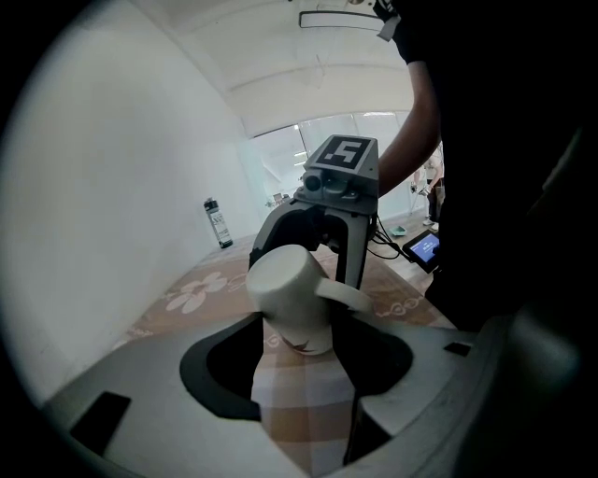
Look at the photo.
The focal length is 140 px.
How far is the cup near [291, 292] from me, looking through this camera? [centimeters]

It's 8.4cm away.

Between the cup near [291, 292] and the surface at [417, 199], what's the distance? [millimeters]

About 3449mm, straight-line.

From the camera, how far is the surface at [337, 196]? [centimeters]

Roughly 15.1cm.

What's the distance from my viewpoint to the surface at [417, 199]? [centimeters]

I'd say 236.6cm.

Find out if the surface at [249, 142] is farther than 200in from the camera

No.

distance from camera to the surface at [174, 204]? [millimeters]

480mm or so.

